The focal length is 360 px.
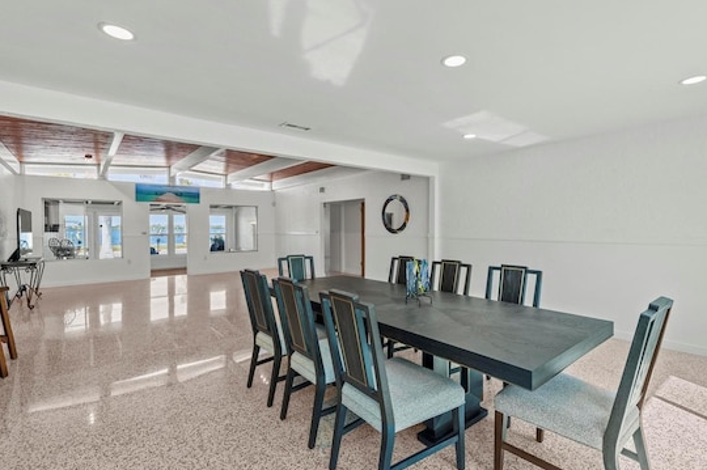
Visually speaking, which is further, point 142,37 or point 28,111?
point 28,111

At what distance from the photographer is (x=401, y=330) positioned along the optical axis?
2.10 meters

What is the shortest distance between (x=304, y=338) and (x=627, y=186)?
405 centimetres

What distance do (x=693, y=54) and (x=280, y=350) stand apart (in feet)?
11.4

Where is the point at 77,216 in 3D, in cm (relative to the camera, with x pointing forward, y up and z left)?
(886, 46, 667)

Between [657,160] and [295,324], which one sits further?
[657,160]

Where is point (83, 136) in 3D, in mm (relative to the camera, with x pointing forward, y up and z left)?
(5538, 1510, 4123)

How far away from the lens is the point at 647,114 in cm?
343

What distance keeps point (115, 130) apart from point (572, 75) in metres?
3.85

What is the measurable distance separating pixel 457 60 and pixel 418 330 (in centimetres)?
177

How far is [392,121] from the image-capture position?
373 cm

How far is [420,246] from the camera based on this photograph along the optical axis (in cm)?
670

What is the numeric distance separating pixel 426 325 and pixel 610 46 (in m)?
2.08

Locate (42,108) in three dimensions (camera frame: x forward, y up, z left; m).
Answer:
(2.92, 1.03, 2.49)

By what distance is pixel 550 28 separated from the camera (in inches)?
76.0

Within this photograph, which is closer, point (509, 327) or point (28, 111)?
point (509, 327)

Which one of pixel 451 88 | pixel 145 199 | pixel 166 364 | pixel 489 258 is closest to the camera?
pixel 451 88

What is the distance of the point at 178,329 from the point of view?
478 centimetres

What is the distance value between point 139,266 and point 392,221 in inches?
261

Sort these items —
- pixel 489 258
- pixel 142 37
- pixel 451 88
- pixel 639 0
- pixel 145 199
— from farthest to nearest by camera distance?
pixel 145 199
pixel 489 258
pixel 451 88
pixel 142 37
pixel 639 0

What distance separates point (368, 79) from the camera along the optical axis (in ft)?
8.76

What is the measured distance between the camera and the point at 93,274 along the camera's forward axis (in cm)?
878

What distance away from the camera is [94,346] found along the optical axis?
4150 millimetres
